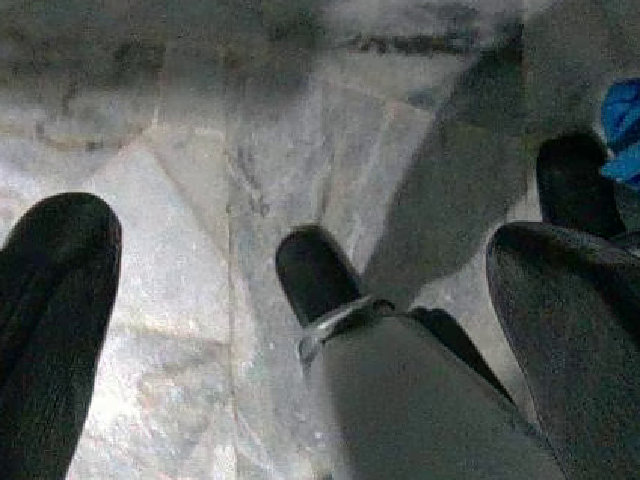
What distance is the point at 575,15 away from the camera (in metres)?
0.62

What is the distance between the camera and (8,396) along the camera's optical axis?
5.9 centimetres

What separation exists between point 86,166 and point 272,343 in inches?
10.61

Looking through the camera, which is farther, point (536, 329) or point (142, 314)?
point (142, 314)

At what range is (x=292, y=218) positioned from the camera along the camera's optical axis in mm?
631

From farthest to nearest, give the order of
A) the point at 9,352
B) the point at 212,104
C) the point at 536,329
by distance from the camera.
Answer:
the point at 212,104, the point at 536,329, the point at 9,352

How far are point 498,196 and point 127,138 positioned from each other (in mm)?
387

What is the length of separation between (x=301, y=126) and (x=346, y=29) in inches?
4.26

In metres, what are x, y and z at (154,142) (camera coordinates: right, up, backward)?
(-0.172, 0.101, -0.617)

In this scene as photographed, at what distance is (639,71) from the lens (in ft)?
2.08

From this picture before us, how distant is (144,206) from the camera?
624 millimetres

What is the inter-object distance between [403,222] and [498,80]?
173 mm

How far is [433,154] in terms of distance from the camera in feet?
2.06

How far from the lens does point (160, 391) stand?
0.65 meters

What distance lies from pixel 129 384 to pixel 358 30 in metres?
0.44

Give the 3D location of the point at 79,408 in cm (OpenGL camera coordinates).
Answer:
(-3.3, -2.3, -8.2)

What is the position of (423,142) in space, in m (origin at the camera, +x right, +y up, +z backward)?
(0.104, 0.099, -0.627)

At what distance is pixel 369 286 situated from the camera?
0.64m

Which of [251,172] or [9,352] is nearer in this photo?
[9,352]

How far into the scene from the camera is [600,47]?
62.8 cm

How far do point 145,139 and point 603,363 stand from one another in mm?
592

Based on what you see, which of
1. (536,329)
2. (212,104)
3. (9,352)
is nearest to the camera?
(9,352)

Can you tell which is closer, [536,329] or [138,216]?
[536,329]
